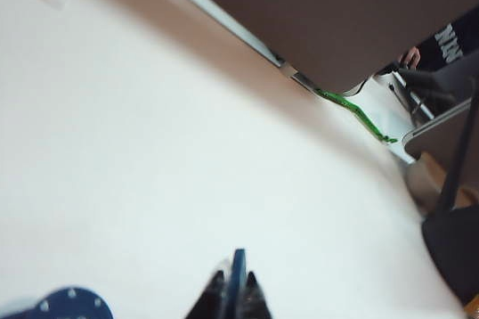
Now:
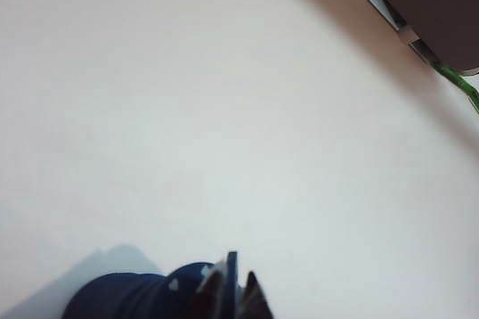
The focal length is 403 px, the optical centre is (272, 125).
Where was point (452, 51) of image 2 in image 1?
[327, 79]
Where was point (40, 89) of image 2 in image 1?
out of view
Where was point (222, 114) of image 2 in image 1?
[104, 170]
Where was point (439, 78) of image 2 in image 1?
[324, 103]
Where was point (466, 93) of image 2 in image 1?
[352, 111]
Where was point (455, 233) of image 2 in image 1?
[344, 234]
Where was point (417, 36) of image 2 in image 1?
[295, 70]
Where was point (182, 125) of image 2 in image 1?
[65, 185]
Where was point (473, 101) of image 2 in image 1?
[358, 117]
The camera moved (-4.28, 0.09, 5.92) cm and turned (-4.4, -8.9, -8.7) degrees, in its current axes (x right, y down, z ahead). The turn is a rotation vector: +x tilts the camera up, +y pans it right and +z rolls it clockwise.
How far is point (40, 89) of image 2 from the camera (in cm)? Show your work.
In image 1: out of view, so can't triangulate
Estimated depth: about 16.5 cm
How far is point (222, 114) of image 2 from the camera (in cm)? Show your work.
In image 1: (104, 170)
Lens distortion: small
Corrected for the turn = (104, 170) rotated by (4.4, 8.9, 8.7) degrees = (172, 118)
Shift in x = 172 - 222 = -50 px
Pixels from centre = 172 - 272 = -100 px
Depth = (focal length * move right - pixels from centre * move ahead) / shift = (403 * (-4.28) - (-100) * 5.92) / (-50) = (-1724.84 - (-592)) / (-50) = -1132.84 / (-50) = 22.7 cm
